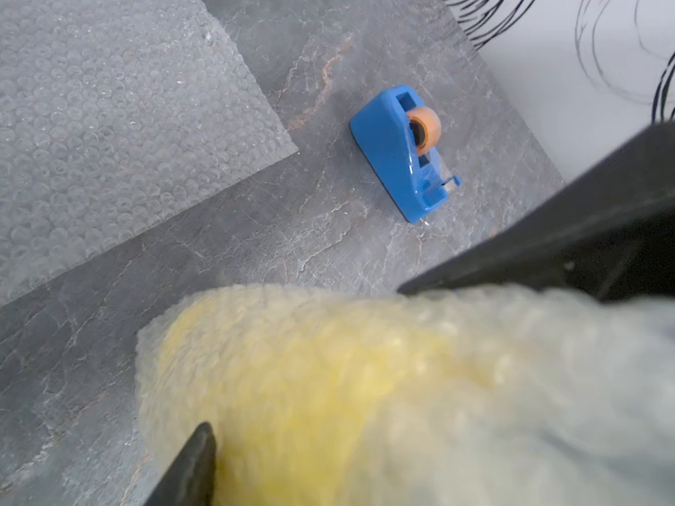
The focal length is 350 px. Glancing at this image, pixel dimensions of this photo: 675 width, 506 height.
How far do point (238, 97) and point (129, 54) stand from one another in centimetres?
8.6

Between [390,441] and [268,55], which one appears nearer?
[390,441]

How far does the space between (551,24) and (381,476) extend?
67.9 cm

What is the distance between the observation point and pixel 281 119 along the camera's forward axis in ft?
0.993

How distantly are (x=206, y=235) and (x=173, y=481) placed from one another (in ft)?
0.602

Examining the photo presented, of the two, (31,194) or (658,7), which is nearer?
(31,194)

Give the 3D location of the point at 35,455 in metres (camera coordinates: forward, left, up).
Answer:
(0.156, 0.147, -0.093)

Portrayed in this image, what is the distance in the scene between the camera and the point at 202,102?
0.260 metres

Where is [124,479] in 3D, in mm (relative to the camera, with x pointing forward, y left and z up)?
(175, 112, -111)

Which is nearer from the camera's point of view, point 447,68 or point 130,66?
point 130,66

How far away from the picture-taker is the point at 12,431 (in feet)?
0.499

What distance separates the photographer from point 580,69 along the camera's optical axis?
56.0 centimetres

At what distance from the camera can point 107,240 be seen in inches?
7.73

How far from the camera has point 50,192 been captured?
0.605ft

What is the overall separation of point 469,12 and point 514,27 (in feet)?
0.260

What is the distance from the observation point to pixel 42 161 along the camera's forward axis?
0.608 ft

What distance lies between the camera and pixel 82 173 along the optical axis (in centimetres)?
19.7

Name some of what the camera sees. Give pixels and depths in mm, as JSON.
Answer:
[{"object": "flat bubble wrap sheet", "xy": [9, 108], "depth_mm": 181}, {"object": "blue tape dispenser", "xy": [405, 152], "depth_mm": 330}]
